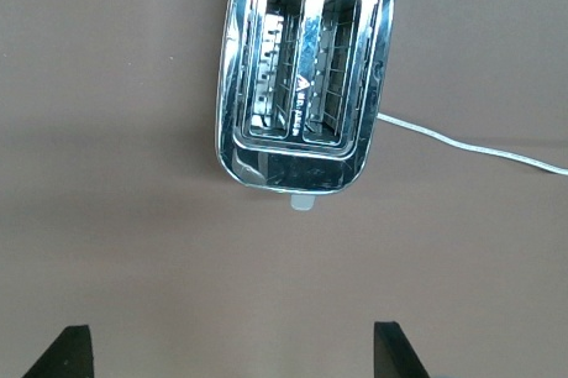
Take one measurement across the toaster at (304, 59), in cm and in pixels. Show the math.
Real span ≈ 15.4 cm
Edge pixels: (222, 48), (383, 71)
Span in the image = √((383 − 222)² + (71 − 48)²) = 163 px
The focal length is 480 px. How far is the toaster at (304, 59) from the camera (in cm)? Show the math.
Depth = focal length × real span ÷ span in the image = 480 × 15.4 ÷ 163 = 45.3 cm
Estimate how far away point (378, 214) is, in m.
0.675
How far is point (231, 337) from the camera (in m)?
0.704
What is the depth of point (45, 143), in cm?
63.0
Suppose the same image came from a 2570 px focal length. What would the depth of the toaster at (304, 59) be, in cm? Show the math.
Depth = focal length × real span ÷ span in the image = 2570 × 15.4 ÷ 163 = 242.8 cm
